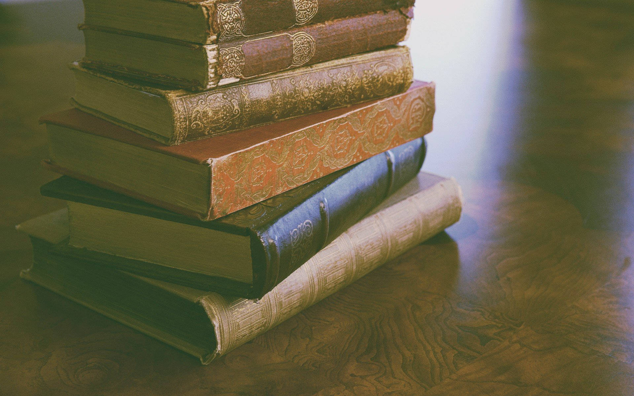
the dark green book seen at (231, 237) depth: 52 cm
the orange book with gold pattern seen at (234, 154) / the dark green book seen at (231, 237) distance: 4 cm
sensor-to-old book seen at (243, 315) distance: 52 cm
the point at (118, 126) → the old book seen at (243, 315) length: 13 cm
